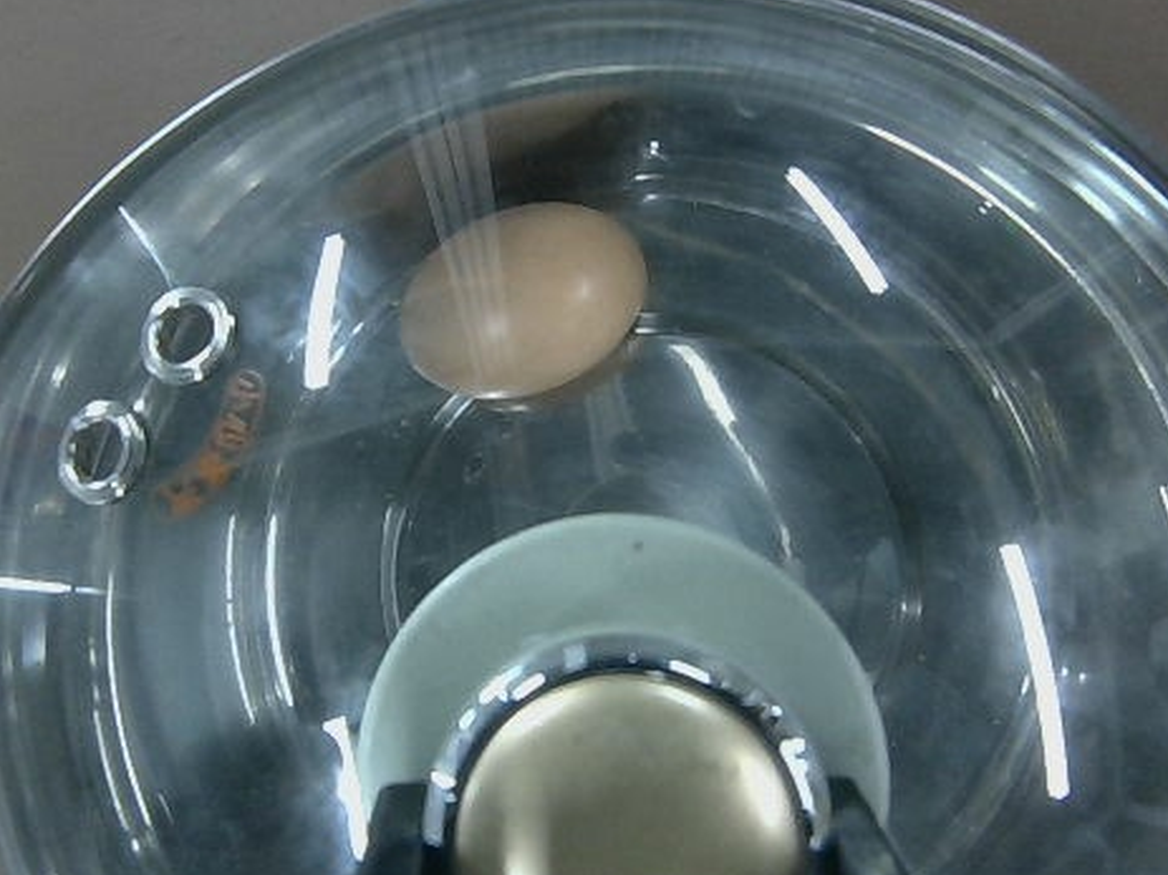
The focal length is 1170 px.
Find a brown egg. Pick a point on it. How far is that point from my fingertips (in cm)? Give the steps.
Where the fingertips would meet: pixel (615, 854), depth ~ 16.0 cm
Brown egg: pixel (531, 296), depth ~ 26.0 cm
Forward = object depth - fingertip depth = 26.0 - 16.0 = 10.0 cm
Right of the fingertips ~ -1.2 cm
Down from the fingertips ~ -8.7 cm
Straight-line distance = sqrt(forward**2 + right**2 + down**2) = sqrt(10.0**2 + (-1.2)**2 + (-8.7)**2) = 13.3 cm
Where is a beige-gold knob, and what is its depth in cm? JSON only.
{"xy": [631, 846], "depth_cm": 13.6}
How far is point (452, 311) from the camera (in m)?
0.261
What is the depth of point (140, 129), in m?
0.349
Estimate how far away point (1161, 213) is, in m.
0.186
